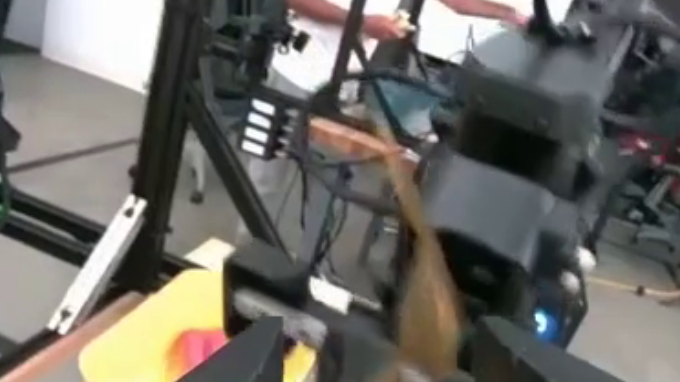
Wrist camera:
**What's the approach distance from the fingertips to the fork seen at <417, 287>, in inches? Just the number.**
4.2

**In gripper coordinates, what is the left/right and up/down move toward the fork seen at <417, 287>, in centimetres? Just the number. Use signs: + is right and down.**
(2.0, 3.8)

